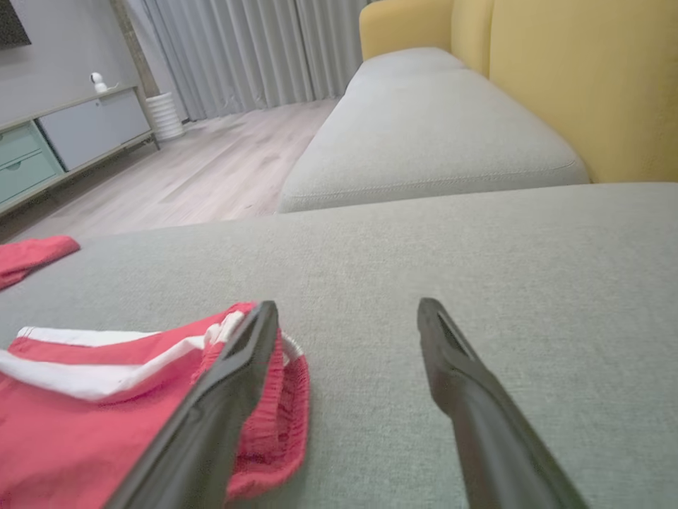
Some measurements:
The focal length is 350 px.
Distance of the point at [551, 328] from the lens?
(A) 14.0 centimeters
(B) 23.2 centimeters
(B)
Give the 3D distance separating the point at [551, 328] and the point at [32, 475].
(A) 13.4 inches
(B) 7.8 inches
(A)
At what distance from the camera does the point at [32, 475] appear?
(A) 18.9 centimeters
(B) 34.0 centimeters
(A)
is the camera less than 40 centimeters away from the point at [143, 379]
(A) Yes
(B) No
(A)
